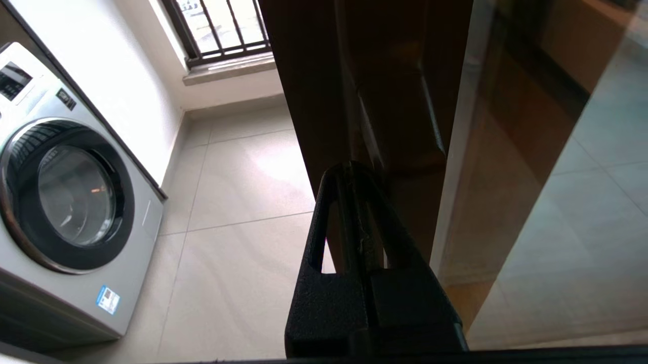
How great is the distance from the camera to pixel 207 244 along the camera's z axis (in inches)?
56.17

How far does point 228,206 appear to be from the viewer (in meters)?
1.54

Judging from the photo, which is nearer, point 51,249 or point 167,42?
point 51,249

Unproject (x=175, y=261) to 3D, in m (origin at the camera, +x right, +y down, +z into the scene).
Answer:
(-0.608, 0.341, 1.403)

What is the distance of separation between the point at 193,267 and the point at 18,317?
53.4 centimetres

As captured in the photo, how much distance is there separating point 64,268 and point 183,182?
2.589ft

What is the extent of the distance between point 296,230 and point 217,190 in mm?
499

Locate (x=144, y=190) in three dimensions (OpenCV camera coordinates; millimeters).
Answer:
(-753, 39, 1431)

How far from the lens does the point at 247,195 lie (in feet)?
5.14

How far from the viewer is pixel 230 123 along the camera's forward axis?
6.317ft

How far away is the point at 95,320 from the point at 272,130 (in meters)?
1.16

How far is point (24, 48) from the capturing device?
102.3 cm

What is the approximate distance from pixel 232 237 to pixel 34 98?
0.81 metres

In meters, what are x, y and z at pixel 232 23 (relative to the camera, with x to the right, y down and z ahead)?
(-0.472, -0.873, 1.810)

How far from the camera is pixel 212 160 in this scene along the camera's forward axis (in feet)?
5.80

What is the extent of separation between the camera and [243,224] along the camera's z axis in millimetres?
1460

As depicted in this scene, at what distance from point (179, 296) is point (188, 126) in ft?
3.46

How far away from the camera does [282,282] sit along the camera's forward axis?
4.096 ft

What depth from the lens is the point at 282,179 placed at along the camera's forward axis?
1584 mm

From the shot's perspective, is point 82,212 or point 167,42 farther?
point 167,42

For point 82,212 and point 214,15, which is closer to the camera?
point 82,212
